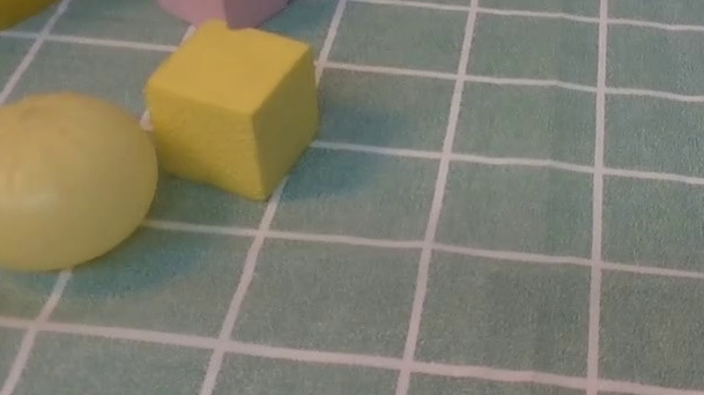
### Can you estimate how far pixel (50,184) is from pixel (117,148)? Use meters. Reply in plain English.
Straight line: 0.019 m.

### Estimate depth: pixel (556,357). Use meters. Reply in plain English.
About 0.270 m.

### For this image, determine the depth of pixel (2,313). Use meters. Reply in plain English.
It's about 0.292 m away.

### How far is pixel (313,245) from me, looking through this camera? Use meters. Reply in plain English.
0.302 m.

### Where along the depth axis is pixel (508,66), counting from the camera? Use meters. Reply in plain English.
It's roughly 0.353 m from the lens.

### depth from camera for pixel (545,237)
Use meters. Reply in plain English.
Estimated at 0.299 m.

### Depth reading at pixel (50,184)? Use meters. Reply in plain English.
0.278 m.

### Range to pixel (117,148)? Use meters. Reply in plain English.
That's 0.288 m.

